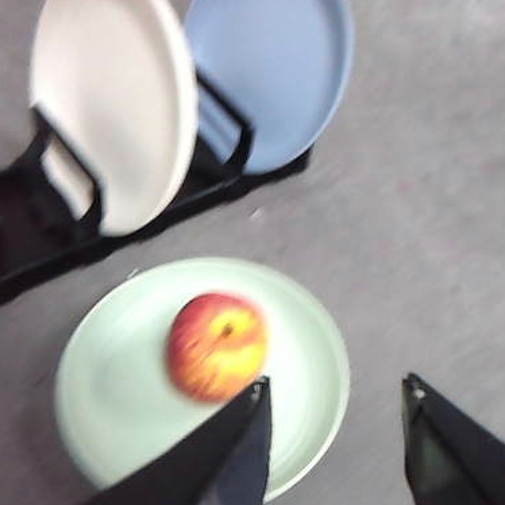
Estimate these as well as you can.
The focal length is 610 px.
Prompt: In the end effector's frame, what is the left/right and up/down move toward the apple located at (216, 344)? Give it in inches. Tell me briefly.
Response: You'd move 3.2 in to the left and 4.6 in down.

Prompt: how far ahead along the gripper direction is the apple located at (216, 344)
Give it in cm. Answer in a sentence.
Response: Along the gripper's pointing direction, the apple located at (216, 344) lies ahead of the fingertips by 25.9 cm.

